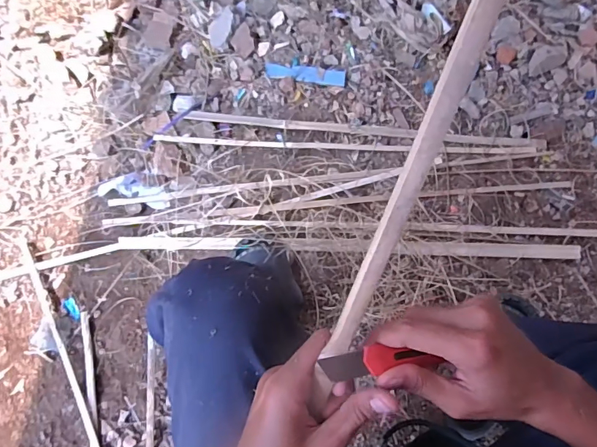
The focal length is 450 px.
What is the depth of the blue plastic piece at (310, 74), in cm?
107.8
